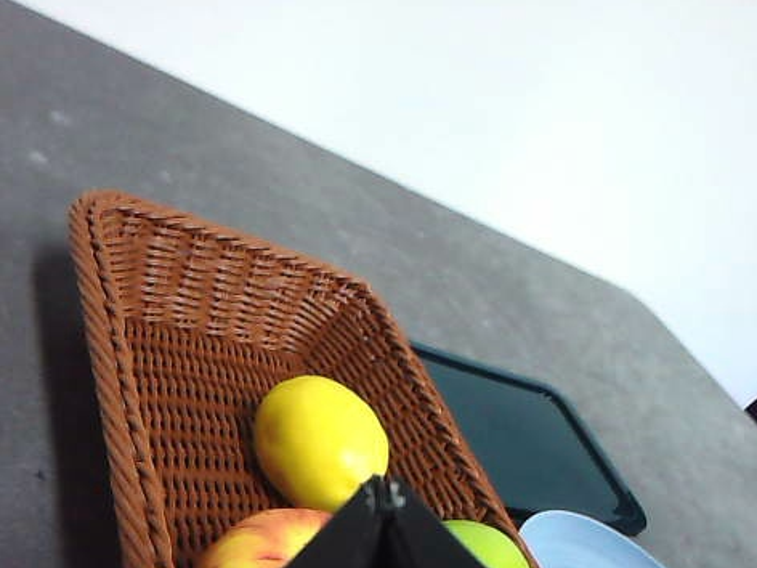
Compute the left/right, up/down and forward/back components of the move to the red apple at 252,560, in the hand frame.
Left by 4.1 centimeters, down by 6.9 centimeters and forward by 7.6 centimeters
Is the yellow lemon at 319,440 left or right of the gripper, and by how much?
Left by 2.9 centimeters
In the left-right direction, how far is the brown wicker basket at 165,337 from the fingers?
Left by 11.8 centimeters
From the camera, how far is the brown wicker basket at 165,337?
Approx. 39.4 centimeters
Along the approach axis only, how far from the fingertips to the yellow lemon at 319,440?
Approx. 17.6 centimeters
